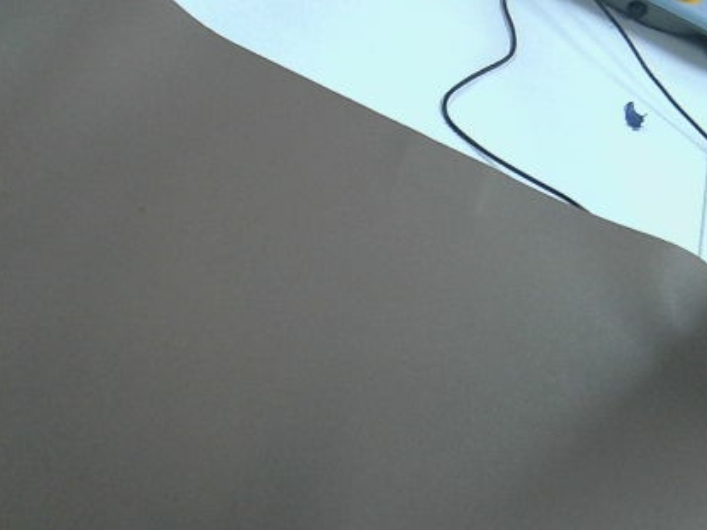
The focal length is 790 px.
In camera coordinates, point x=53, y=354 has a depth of 0.26 m.
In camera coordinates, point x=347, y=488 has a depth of 0.26 m.
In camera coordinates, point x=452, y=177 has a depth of 0.37 m.
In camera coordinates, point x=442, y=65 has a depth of 0.62 m.
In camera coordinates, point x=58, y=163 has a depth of 0.31 m.
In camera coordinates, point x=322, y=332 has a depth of 0.29 m.
